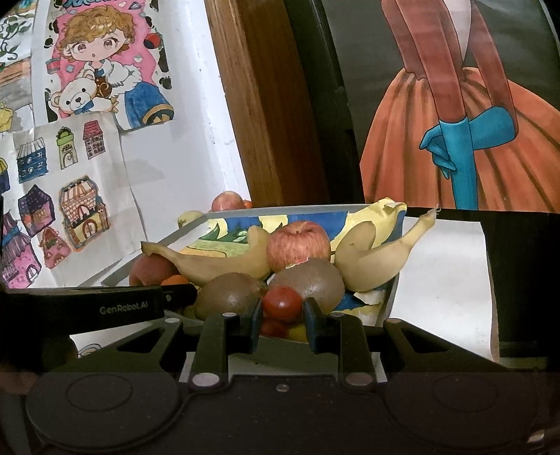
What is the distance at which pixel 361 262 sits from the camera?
19.3 cm

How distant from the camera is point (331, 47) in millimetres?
502

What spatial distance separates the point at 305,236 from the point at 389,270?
0.098 metres

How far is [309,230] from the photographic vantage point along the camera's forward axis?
0.263 m

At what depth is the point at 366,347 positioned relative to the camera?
0.071 metres

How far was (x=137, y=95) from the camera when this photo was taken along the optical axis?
37.2cm

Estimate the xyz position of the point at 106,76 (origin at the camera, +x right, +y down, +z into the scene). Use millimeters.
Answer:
(-308, -288, 311)

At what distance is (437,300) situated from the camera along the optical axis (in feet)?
0.654

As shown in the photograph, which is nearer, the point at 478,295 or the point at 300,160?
the point at 478,295

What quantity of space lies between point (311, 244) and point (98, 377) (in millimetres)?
219

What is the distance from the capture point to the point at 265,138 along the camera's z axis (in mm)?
478

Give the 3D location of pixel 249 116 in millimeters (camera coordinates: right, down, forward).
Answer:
(-65, -245, 469)

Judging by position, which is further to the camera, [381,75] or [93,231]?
[381,75]

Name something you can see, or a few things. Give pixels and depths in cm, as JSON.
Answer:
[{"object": "cherry tomato", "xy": [282, 303], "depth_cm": 14.1}]

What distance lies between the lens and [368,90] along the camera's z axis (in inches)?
20.44

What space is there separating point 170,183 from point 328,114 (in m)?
0.413

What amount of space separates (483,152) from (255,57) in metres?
0.538

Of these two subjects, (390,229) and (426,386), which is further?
(390,229)
